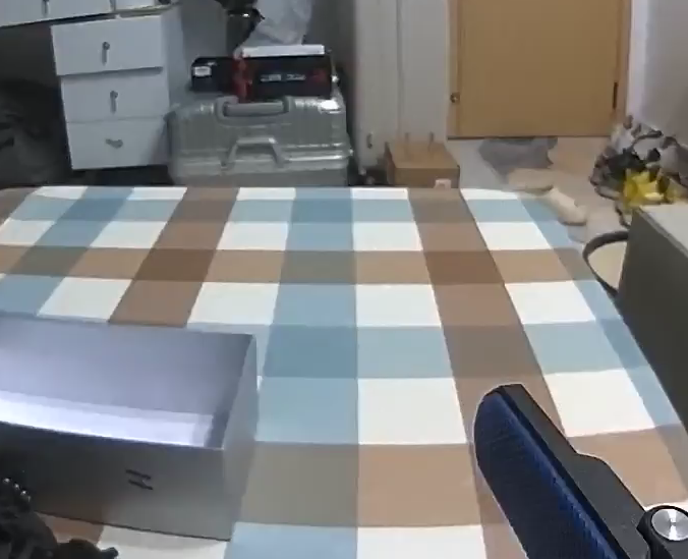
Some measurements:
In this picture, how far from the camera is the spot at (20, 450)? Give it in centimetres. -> 26.8 cm
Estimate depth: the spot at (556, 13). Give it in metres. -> 2.158 m
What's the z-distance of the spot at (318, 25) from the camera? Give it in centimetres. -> 206.8 cm
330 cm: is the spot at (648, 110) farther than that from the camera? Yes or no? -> No
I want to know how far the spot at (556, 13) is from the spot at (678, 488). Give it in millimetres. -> 2241 mm
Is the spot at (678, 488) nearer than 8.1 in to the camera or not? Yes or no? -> No
